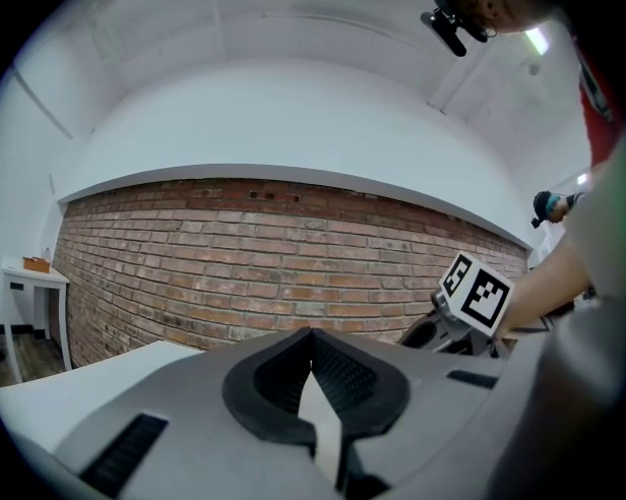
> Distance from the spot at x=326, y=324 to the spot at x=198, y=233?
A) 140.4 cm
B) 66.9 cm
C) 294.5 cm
B) 66.9 cm
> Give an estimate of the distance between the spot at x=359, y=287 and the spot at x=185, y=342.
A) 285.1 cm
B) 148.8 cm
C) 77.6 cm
C) 77.6 cm
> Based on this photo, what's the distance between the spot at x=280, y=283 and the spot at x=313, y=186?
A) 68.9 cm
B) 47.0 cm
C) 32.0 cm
B) 47.0 cm
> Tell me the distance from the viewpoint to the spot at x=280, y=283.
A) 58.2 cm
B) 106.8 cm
A) 58.2 cm
